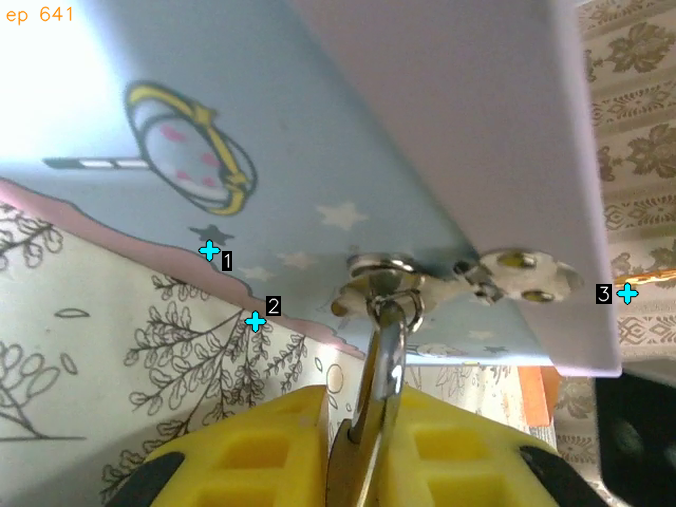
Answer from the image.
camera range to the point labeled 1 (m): 0.072
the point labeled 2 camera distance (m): 0.101
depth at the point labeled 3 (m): 0.500
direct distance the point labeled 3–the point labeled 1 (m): 0.571
